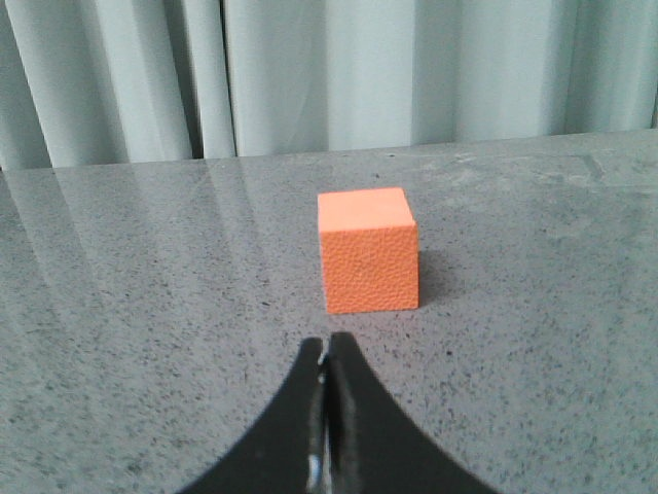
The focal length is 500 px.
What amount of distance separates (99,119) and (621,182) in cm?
63.4

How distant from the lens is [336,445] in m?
0.089

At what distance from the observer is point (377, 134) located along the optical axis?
2.157ft

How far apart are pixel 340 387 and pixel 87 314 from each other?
0.310m

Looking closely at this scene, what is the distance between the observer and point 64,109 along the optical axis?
66.4 centimetres

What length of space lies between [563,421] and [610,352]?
0.205ft

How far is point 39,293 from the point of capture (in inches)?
14.96

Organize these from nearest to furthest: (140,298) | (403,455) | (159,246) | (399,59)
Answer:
(403,455) → (140,298) → (159,246) → (399,59)

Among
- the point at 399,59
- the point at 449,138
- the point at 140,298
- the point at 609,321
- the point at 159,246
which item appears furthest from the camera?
the point at 449,138

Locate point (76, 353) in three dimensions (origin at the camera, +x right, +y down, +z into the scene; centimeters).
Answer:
(-15.1, 7.2, 31.1)

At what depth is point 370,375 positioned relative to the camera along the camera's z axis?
0.093 m

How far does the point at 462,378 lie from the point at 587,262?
0.510 ft

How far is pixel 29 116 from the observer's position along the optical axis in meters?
0.700

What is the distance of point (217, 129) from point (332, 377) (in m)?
0.604

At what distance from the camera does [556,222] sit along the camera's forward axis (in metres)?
0.418

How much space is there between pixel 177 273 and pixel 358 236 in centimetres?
16.5

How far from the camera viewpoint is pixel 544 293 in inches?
12.86

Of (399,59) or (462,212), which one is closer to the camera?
(462,212)

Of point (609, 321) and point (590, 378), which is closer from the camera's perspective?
point (590, 378)

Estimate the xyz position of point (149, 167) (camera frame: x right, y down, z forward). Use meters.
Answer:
(-0.227, -0.087, 0.655)

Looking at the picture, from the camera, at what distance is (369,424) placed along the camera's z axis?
76 mm

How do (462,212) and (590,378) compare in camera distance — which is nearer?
(590,378)

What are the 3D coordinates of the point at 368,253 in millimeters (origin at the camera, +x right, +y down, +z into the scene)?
(26, 11, 305)
